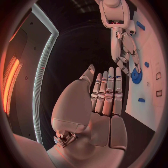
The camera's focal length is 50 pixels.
**Which is nearer to the camera, would you say: the point at [59, 64] or the point at [73, 67]?**
Looks like the point at [73, 67].

**Can you tell how far the point at [106, 43] is from the camera?**
Around 20.6 inches.

**Estimate the camera's range to the point at [90, 40].**
It's roughly 25.1 inches from the lens.

**Estimate how far the point at [83, 46] lies from the point at [73, 67] in the physical scene.**
I'd say 12.8 inches.

**What's the distance from my viewpoint to the point at [47, 62]?**
Roughly 43.0 inches.

**How much distance separates the camera from the point at [52, 39]?**
It's roughly 42.7 inches from the lens.

**Work out how far the point at [59, 64] is from the point at [106, 43].**
About 32.9 inches.

